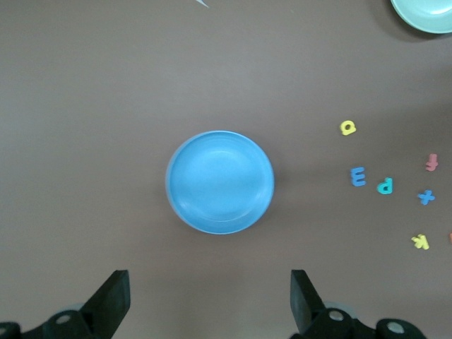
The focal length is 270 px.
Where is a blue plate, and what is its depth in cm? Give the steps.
Location: (219, 181)
Edges: (165, 182), (274, 182)
Size in the image = 274 - 165 = 109 px
Actual size ≈ 20.0 cm
Distance from the camera = focal length × actual size / size in the image = 270 × 20.0 / 109 = 49.5 cm
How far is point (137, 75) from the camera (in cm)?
49.4
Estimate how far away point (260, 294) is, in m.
0.573
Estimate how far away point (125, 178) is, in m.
0.527
